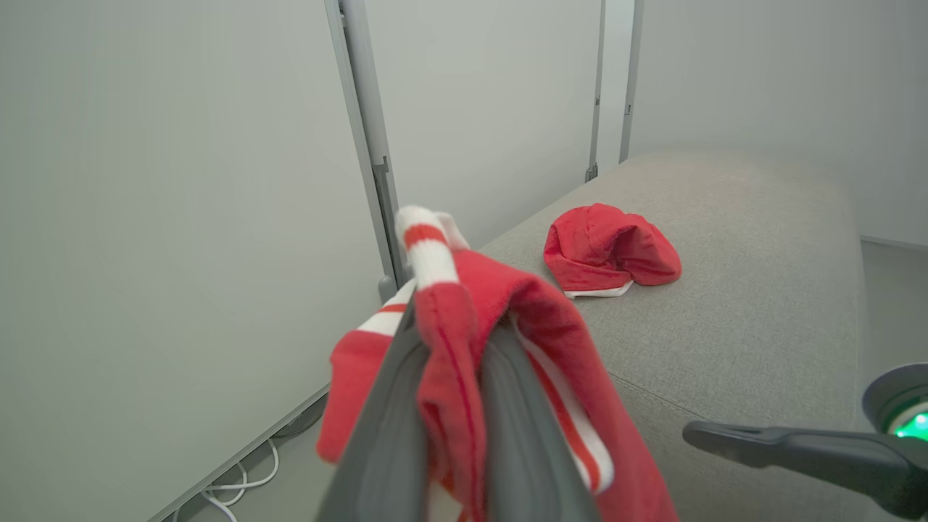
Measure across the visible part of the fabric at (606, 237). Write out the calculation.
Actual size ≈ 12.8 cm
Edge pixels: (597, 203), (621, 294)
Size in the image = √((621 − 597)² + (294 − 203)²) = 94 px
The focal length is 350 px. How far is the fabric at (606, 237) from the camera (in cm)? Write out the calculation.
Distance = focal length × actual size / size in the image = 350 × 12.8 / 94 = 47.7 cm
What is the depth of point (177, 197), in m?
0.477
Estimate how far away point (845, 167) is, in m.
0.934
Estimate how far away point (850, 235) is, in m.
0.564
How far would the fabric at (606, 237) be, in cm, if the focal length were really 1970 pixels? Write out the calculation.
Distance = focal length × actual size / size in the image = 1970 × 12.8 / 94 = 268.3 cm
